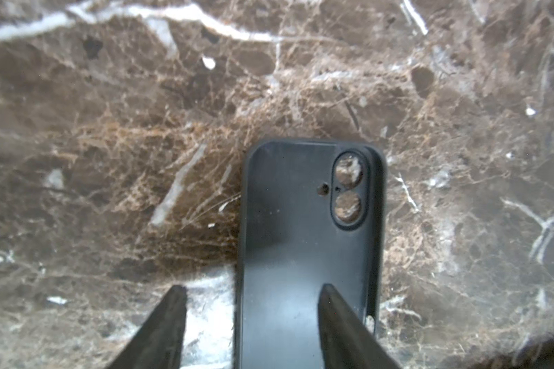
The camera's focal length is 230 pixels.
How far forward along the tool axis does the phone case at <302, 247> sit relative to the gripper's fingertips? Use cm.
Something like 3.1 centimetres.
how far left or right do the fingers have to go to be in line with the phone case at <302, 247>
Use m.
0.029 metres right, approximately.
